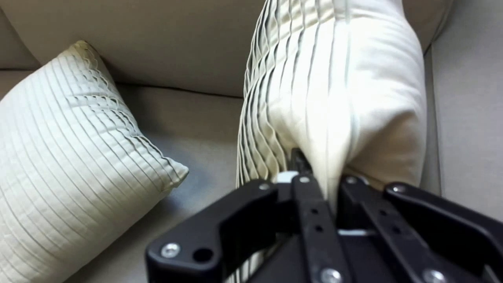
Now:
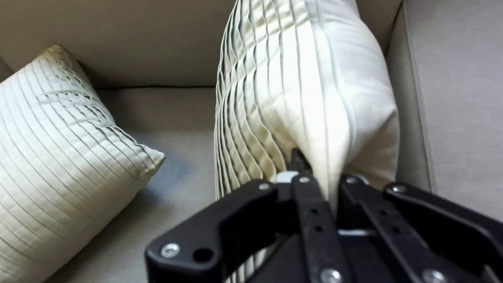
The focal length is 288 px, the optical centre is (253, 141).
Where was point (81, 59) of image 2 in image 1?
[105, 56]
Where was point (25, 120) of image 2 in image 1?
[57, 122]
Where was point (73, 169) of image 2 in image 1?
[103, 178]
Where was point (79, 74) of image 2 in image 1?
[104, 73]
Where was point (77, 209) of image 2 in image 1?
[105, 216]
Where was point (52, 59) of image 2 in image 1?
[79, 57]
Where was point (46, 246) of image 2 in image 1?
[74, 249]
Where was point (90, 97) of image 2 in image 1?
[116, 101]
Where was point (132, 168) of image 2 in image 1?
[158, 180]
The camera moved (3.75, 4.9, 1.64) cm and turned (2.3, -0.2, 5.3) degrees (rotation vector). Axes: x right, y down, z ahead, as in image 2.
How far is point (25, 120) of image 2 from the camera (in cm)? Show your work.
In image 1: (57, 122)
Lens distortion: small
With the camera's turn undone = (57, 122) rotated by (-2.3, 0.2, -5.3) degrees = (58, 152)
Parallax in x = 58 - 25 = 33 px
Pixels from centre = 58 - 253 = -195 px
Depth = (focal length × move right - pixels from centre × move ahead) / parallax = (288 × 3.75 - (-195) × 1.64) / 33 = (1080 - (-319.8)) / 33 = 1399.8 / 33 = 42.4 cm
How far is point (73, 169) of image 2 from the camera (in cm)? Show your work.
In image 1: (103, 178)
Lens distortion: small
With the camera's turn undone = (103, 178) rotated by (-2.3, 0.2, -5.3) degrees = (108, 203)
Parallax in x = 108 - 73 = 35 px
Pixels from centre = 108 - 253 = -145 px
Depth = (focal length × move right - pixels from centre × move ahead) / parallax = (288 × 3.75 - (-145) × 1.64) / 35 = (1080 - (-237.8)) / 35 = 1317.8 / 35 = 37.7 cm
